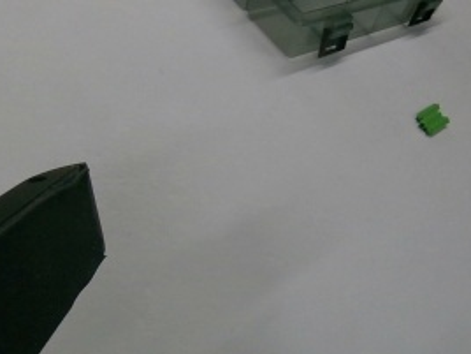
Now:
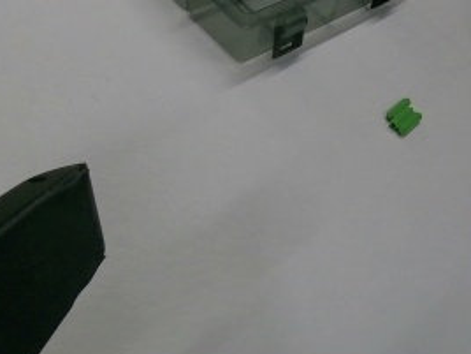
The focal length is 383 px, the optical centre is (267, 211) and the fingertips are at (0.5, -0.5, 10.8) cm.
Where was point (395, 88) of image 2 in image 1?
[426, 95]
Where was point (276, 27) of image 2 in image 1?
[325, 28]
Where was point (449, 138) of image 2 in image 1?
out of view
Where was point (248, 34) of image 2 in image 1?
[300, 32]
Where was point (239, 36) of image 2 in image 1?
[291, 34]
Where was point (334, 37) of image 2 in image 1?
[374, 47]
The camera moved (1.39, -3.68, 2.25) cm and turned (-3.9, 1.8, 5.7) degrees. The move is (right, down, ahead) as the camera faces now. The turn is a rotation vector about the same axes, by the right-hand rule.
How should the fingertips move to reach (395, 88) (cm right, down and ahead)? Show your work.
In image 1: (426, 95)
Lens distortion: small
Without the rotation = (426, 95) rotated by (3.9, -1.8, -5.7) degrees = (402, 53)
Disparity in y = 53 - 88 = -35 px
Pixels from centre = 53 - 211 = -158 px
Depth = (focal length · move down - pixels from centre · move ahead) / disparity = (383 · (-3.68) - (-158) · 2.25) / (-35) = (-1409.44 - (-355.5)) / (-35) = -1053.94 / (-35) = 30.1 cm
Right of the camera = (x - centre x) · depth / focal length = (395 - 267) · 30.1 / 383 = 10.1 cm
Down from the camera = (y - centre y) · depth / focal length = (88 - 211) · 30.1 / 383 = -9.7 cm
Offset = (right, down, depth) - fingertips = (10.1, -9.7, 30.1) - (0.5, -0.5, 10.8) = (9.6, -9.2, 19.3) cm
Is that point where the fingertips would close? no
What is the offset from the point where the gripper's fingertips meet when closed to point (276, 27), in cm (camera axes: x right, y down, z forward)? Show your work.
In image 1: (325, 28)
Lens distortion: small
Without the rotation = (325, 28) rotated by (3.9, -1.8, -5.7) degrees = (294, -9)
Disparity in y = -9 - 27 = -36 px
Pixels from centre = -9 - 211 = -220 px
Depth = (focal length · move down - pixels from centre · move ahead) / disparity = (383 · (-3.68) - (-220) · 2.25) / (-36) = (-1409.44 - (-495)) / (-36) = -914.44 / (-36) = 25.4 cm
Right of the camera = (x - centre x) · depth / focal length = (276 - 267) · 25.4 / 383 = 0.6 cm
Down from the camera = (y - centre y) · depth / focal length = (27 - 211) · 25.4 / 383 = -12.2 cm
Offset = (right, down, depth) - fingertips = (0.6, -12.2, 25.4) - (0.5, -0.5, 10.8) = (0.1, -11.7, 14.6) cm
Is that point where the fingertips would close? no
